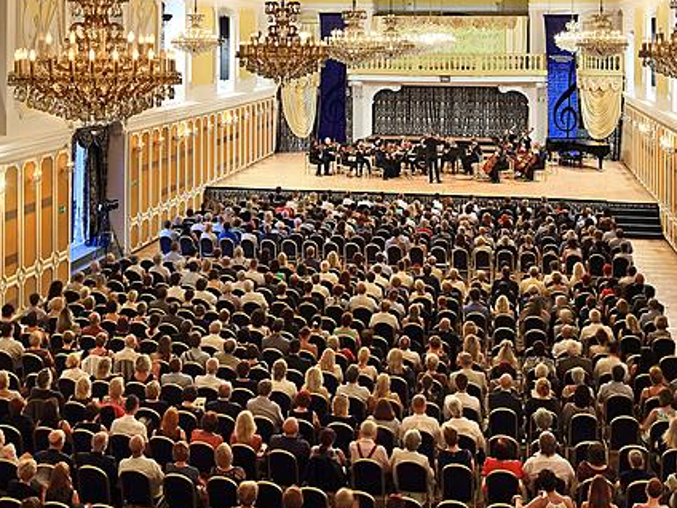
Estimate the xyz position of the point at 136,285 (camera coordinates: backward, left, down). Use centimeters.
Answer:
(-1966, 308, 48)

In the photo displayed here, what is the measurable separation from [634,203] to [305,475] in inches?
922

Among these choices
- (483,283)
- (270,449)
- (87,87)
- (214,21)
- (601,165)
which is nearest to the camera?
(87,87)

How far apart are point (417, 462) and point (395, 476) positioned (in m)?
0.25

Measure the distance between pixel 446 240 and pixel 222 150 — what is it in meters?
12.4

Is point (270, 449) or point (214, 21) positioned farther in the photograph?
point (214, 21)

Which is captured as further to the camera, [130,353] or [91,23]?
[130,353]

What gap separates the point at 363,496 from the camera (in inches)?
412

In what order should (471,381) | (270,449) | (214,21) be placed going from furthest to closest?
(214,21) → (471,381) → (270,449)

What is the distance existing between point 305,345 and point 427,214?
12.6 m

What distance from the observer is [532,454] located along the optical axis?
496 inches

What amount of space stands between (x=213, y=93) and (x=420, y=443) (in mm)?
24247

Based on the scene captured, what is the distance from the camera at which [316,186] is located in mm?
36465

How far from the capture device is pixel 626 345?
52.6ft

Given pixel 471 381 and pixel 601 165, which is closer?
pixel 471 381

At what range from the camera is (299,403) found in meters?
13.4

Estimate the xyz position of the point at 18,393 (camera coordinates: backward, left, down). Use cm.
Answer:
(-1370, 342, 149)

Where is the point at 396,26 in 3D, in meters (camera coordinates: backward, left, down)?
(-28.39, -1.26, -4.92)

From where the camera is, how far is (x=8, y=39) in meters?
21.0

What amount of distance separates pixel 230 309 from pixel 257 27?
836 inches

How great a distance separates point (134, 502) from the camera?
35.4 ft

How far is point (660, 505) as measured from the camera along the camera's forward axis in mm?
10243

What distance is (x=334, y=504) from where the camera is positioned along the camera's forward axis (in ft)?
34.0
